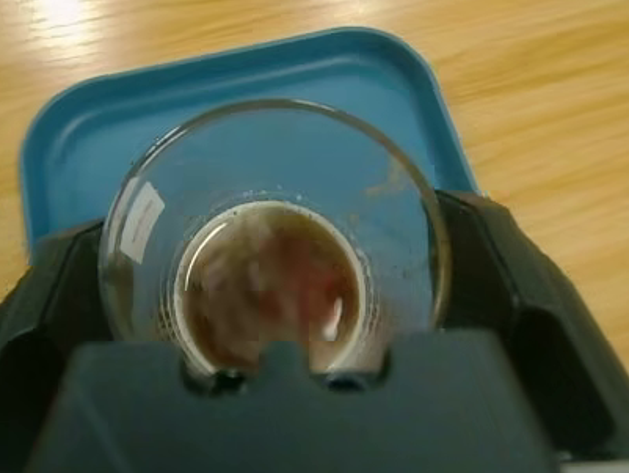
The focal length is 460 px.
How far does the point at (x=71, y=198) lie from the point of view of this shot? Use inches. 7.2 in.
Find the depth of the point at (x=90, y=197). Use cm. 18.4 cm.
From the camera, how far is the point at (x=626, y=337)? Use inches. 7.5 in.
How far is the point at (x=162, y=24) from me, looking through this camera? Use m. 0.209 m.
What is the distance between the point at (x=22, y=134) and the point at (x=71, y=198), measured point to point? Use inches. 1.5 in.
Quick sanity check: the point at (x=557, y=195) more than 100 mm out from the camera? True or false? True.
